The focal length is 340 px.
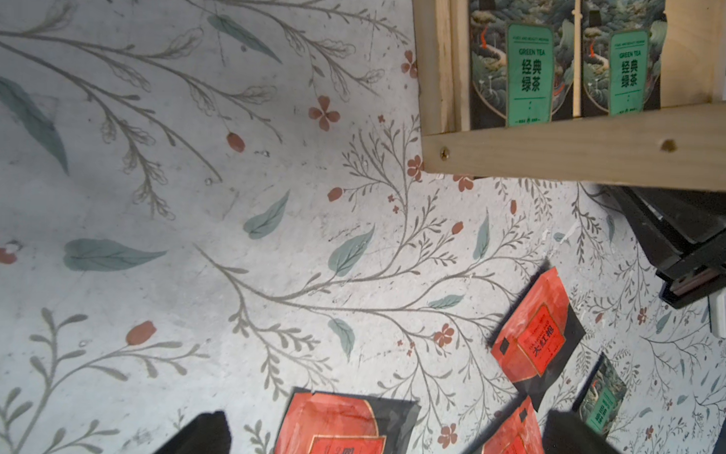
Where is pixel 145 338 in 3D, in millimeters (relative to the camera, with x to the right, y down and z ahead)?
(-91, 44, 145)

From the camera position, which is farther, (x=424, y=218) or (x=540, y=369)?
(x=540, y=369)

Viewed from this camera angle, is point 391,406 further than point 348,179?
Yes

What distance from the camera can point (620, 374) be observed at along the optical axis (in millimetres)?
322

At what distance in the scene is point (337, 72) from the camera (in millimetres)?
162

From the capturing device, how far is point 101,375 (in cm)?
14.0

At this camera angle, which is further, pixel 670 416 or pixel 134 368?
pixel 670 416

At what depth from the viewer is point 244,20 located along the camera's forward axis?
0.471ft

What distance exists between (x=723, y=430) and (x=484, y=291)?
0.663 meters

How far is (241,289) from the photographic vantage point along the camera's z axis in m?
0.158

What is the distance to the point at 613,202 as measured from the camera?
0.893 ft

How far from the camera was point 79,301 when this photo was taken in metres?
0.134

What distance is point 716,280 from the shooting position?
19.9 centimetres

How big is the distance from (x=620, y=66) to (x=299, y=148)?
206 millimetres

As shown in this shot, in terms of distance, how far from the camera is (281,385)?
0.172 metres

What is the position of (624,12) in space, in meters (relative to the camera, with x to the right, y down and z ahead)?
(0.164, -0.125, 0.204)

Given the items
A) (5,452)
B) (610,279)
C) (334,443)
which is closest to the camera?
(5,452)

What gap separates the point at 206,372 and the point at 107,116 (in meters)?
0.106

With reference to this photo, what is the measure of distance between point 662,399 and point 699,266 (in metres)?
0.282

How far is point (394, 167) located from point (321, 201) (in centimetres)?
4.4

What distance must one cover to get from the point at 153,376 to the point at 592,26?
0.944ft

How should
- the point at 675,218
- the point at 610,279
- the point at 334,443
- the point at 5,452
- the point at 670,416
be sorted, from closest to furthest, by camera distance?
1. the point at 5,452
2. the point at 334,443
3. the point at 675,218
4. the point at 610,279
5. the point at 670,416

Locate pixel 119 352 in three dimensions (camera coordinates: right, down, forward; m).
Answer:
(-0.099, 0.048, 0.142)
